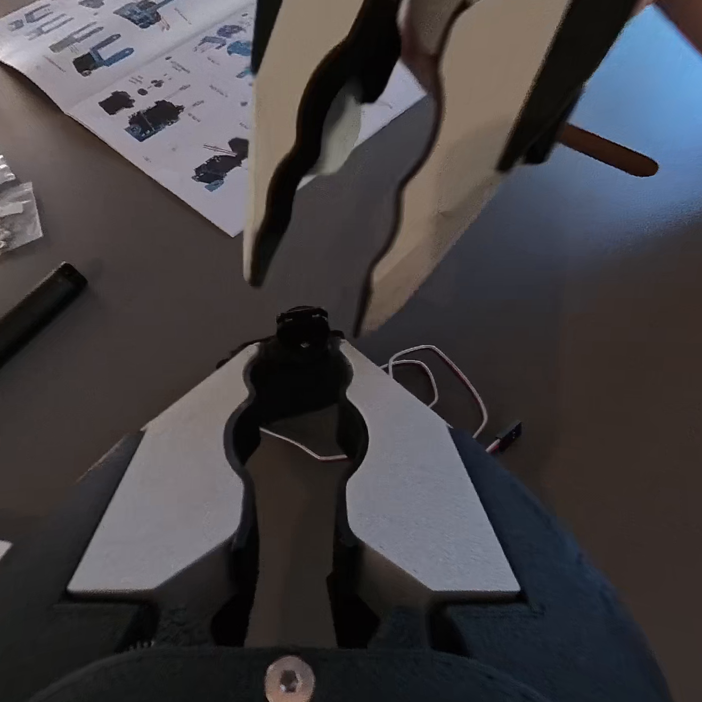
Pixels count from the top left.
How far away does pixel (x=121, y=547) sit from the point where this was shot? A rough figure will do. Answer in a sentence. The camera is 0.06 metres from pixel (x=121, y=547).
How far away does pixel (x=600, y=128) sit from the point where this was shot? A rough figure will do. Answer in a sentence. The camera is 0.31 metres from pixel (x=600, y=128).
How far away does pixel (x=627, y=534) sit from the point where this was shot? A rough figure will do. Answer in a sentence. The camera is 0.17 metres from pixel (x=627, y=534).
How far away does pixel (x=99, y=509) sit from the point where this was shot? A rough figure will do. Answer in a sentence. The camera is 0.07 metres from pixel (x=99, y=509).
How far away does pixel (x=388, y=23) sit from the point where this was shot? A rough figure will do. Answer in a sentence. The camera is 0.15 metres from pixel (x=388, y=23).
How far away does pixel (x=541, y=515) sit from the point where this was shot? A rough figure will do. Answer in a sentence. The camera is 0.08 metres from pixel (x=541, y=515).
